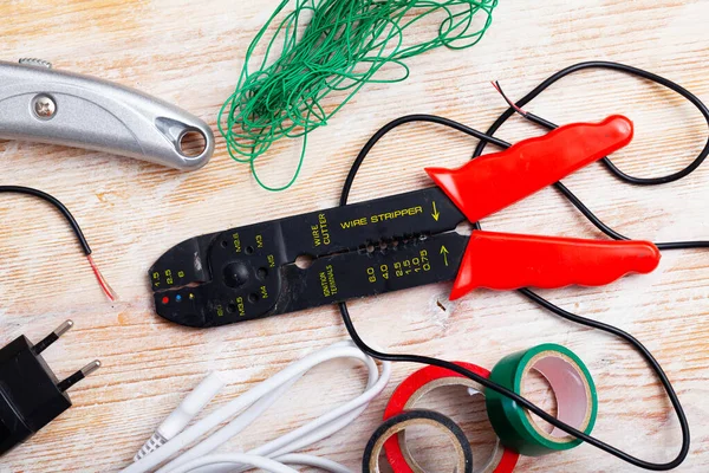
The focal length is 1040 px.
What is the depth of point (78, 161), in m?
0.455
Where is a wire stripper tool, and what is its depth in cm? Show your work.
Location: (402, 240)
Endpoints: (154, 293), (650, 244)
Size in pixels = √((650 - 154)² + (293 - 244)²) = 498 px
True size ≈ 21.4 cm
Distance = focal length · true size / size in pixels = 1040 · 21.4 / 498 = 44.7 cm
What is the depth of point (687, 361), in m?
0.453
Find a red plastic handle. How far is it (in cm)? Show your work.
Location: (529, 164)
Endpoints: (449, 195), (631, 127)
Size in pixels = √((631 - 449)² + (195 - 127)²) = 194 px
True size ≈ 8.2 cm
Distance = focal length · true size / size in pixels = 1040 · 8.2 / 194 = 44.0 cm
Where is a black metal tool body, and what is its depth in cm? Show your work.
Location: (318, 253)
Endpoints: (155, 291), (464, 218)
Size in pixels = √((464 - 155)² + (291 - 218)²) = 318 px
True size ≈ 13.7 cm
Distance = focal length · true size / size in pixels = 1040 · 13.7 / 318 = 44.8 cm
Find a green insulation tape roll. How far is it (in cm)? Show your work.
Location: (563, 388)
Endpoints: (502, 444), (579, 358)
Size in pixels = √((579 - 502)² + (444 - 358)²) = 115 px
True size ≈ 4.6 cm
Distance = focal length · true size / size in pixels = 1040 · 4.6 / 115 = 41.6 cm
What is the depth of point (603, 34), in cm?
45.7
